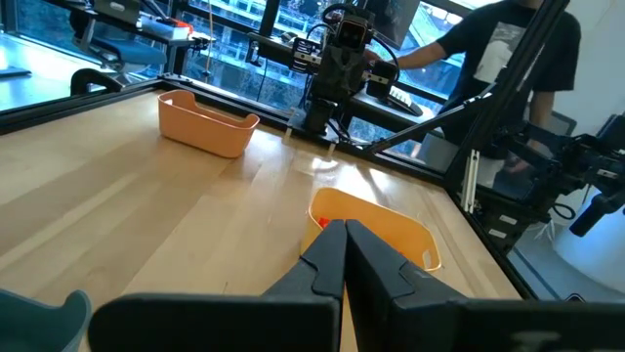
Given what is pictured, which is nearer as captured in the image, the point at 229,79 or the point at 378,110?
the point at 378,110

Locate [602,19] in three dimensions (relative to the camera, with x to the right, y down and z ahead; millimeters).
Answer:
(2267, -1265, 2479)

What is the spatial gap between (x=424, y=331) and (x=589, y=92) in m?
3.616

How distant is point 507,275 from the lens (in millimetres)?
501

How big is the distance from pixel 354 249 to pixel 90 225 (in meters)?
0.310

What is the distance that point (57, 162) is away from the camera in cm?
36.4

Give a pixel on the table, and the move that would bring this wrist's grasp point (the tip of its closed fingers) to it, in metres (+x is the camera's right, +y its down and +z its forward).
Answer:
[215,215], offset (-0.130, 0.025, 0.268)

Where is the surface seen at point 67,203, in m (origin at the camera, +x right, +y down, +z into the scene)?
(-0.247, 0.025, 0.311)

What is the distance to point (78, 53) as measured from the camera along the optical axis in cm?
320.6

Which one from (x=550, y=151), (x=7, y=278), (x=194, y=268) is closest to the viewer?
(x=7, y=278)

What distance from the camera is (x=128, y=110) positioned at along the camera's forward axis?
1.835 feet

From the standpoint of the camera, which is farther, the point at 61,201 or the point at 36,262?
the point at 61,201

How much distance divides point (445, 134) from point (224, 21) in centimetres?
309.0

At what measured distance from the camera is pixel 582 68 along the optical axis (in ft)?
8.581

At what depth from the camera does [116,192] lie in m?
0.354

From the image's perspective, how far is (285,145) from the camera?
2.206 ft

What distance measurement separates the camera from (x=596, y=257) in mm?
2698

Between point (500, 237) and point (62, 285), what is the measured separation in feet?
2.929
